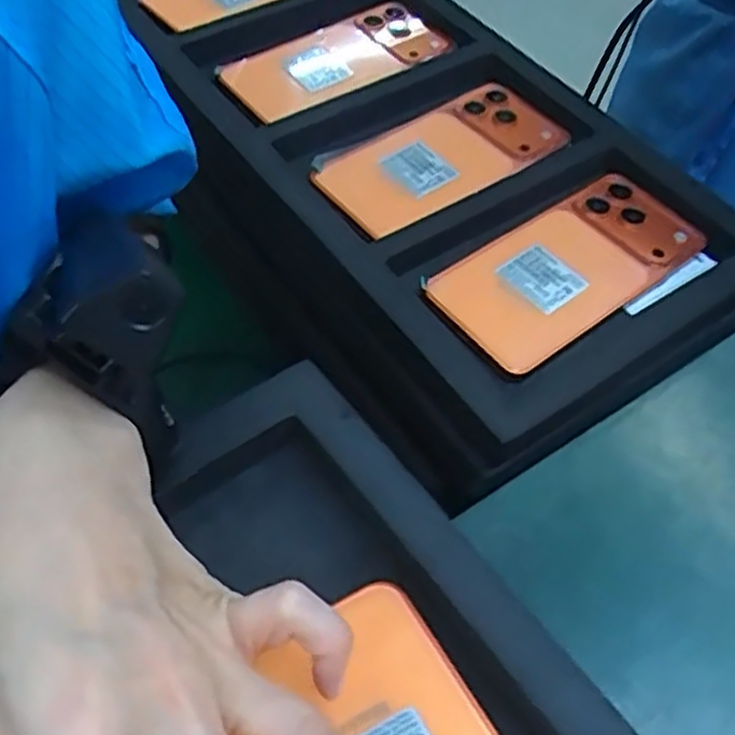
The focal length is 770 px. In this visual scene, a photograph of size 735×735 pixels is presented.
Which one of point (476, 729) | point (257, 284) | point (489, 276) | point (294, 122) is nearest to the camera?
point (476, 729)

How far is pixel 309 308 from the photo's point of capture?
1.609ft

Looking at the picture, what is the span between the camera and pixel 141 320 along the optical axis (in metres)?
0.22

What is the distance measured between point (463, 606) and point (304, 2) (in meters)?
0.47

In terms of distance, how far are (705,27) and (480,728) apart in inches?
20.83

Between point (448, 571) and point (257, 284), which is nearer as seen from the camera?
point (448, 571)

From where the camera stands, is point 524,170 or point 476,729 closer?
point 476,729

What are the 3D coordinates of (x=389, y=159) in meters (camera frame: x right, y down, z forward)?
(0.014, -0.132, 0.484)

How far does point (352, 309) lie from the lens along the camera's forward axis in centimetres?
43.1

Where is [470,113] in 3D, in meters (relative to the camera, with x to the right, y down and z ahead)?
(0.067, -0.165, 0.497)

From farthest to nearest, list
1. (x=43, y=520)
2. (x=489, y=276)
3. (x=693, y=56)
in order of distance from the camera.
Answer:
(x=693, y=56)
(x=489, y=276)
(x=43, y=520)

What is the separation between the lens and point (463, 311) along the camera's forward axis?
16.25 inches

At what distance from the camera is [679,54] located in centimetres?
63.7

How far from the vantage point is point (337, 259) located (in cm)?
41.8

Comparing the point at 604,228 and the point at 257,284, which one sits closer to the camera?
the point at 604,228

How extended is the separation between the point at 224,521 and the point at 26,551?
0.325 ft

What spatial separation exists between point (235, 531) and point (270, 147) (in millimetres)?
254

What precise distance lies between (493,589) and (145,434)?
0.13 metres

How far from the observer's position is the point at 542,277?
0.43m

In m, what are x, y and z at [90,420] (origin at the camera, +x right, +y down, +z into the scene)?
(-0.087, 0.017, 0.238)

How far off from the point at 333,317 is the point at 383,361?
5.6 centimetres

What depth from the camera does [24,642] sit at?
19.2cm

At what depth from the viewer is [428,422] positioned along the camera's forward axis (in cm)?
40.2
